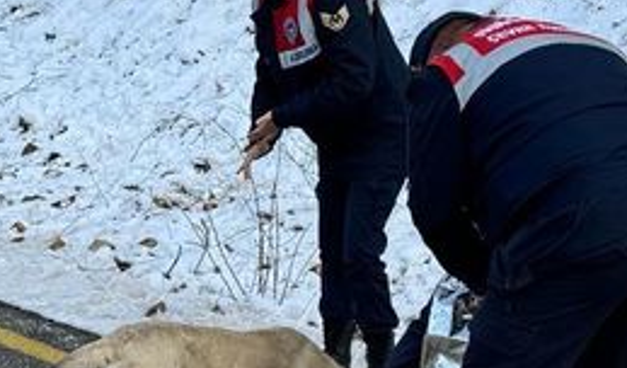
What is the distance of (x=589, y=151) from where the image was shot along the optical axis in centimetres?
289

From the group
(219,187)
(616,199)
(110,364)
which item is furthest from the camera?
(219,187)

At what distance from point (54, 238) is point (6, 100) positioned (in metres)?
3.83

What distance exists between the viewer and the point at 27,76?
12027 millimetres

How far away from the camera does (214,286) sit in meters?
6.83

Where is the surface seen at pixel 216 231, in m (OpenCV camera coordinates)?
(-0.62, 0.30, 7.72)

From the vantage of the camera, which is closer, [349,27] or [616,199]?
[616,199]

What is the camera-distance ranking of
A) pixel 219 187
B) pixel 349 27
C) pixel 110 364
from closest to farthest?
pixel 110 364, pixel 349 27, pixel 219 187

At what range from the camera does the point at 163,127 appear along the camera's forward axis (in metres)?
9.91

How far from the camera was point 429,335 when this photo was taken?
3965 mm

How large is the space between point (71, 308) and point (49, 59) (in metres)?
6.41

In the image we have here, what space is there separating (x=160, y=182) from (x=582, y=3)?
334cm

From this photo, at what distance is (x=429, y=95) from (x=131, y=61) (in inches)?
341

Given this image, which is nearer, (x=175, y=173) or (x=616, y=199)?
(x=616, y=199)

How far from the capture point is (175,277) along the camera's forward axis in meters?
7.03

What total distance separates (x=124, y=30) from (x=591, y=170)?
9807 millimetres

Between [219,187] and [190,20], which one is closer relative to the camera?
[219,187]

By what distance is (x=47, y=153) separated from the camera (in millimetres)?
9885

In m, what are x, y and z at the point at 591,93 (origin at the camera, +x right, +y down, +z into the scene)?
(0.70, -0.23, 2.98)

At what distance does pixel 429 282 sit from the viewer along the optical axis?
6.57 meters

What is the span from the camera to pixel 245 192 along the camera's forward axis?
8.41m

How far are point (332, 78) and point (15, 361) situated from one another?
2.05 m

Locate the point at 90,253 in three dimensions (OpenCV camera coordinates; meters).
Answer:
(-1.41, 0.43, 7.62)
